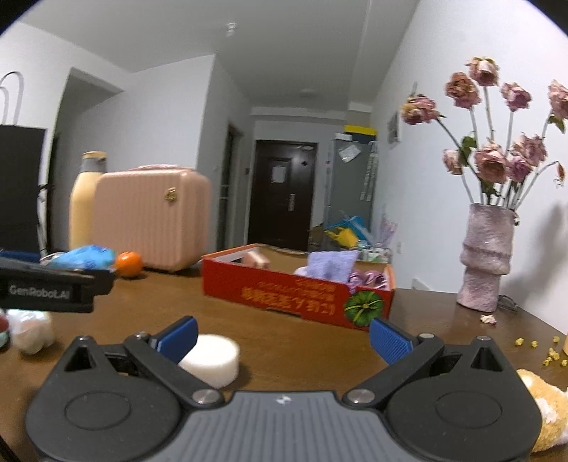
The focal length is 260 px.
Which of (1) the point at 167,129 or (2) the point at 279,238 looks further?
(2) the point at 279,238

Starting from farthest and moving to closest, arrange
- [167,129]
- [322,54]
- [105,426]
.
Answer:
[167,129]
[322,54]
[105,426]

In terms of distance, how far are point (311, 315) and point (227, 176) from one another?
3.967 m

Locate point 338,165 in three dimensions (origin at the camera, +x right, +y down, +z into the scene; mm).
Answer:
(633, -1076, 2949)

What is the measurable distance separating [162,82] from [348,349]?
11.712 feet

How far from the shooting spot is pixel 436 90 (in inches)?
44.09

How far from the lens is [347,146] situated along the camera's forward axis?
2890 millimetres

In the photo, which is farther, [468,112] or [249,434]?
[468,112]

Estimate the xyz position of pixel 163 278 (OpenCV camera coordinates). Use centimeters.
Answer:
(-26.4, 4.8, 53.0)

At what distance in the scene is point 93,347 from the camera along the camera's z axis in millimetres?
69

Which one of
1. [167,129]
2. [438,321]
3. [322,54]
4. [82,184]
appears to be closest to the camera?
[438,321]

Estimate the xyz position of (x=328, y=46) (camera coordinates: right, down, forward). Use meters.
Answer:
(0.473, -2.252, 2.139)

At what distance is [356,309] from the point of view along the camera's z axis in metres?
0.379

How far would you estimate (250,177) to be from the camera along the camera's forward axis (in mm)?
4827

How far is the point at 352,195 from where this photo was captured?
9.833 feet

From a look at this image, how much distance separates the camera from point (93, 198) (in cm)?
54.8

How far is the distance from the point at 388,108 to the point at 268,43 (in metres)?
1.479

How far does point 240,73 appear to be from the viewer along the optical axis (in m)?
2.937

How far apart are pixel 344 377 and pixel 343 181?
2.963 metres

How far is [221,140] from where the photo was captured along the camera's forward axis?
326.1 centimetres

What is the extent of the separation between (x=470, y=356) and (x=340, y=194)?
3097mm

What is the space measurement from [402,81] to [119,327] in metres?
2.464

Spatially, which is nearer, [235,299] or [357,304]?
[357,304]
